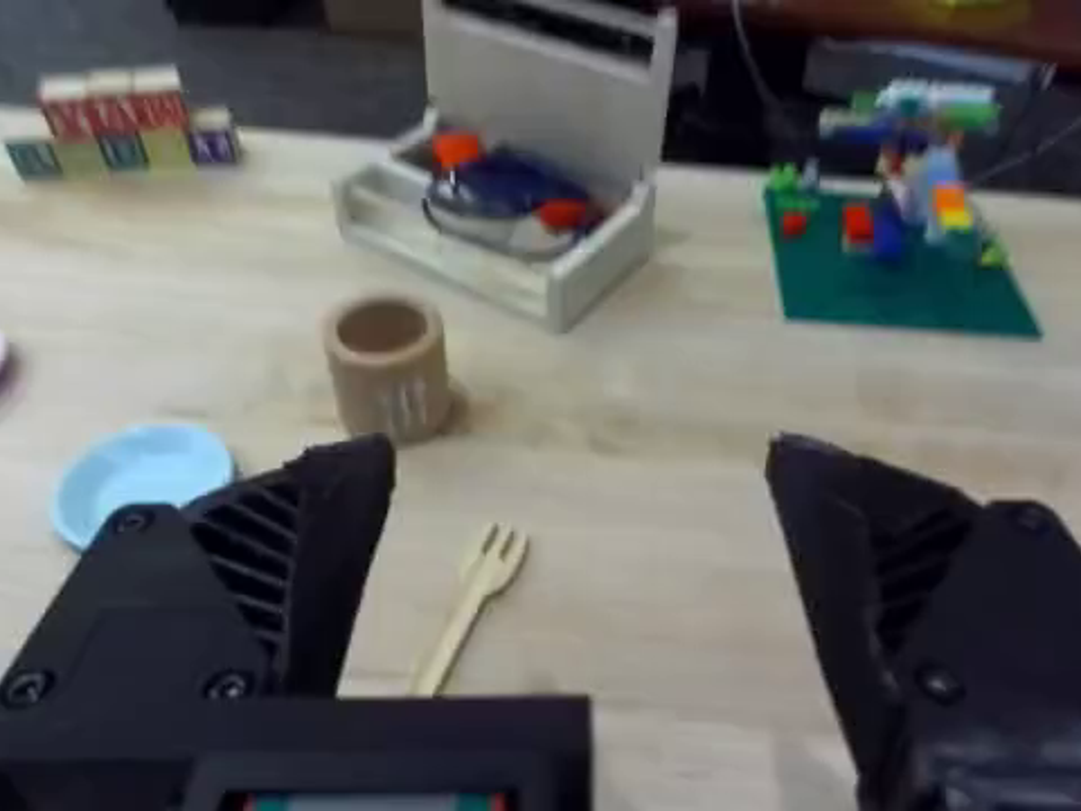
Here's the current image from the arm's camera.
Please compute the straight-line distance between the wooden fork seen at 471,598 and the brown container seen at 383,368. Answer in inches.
4.6 in
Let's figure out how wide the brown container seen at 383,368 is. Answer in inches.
2.2 in
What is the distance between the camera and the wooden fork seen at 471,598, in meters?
0.363 m
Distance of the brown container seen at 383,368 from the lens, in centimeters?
39.3 cm
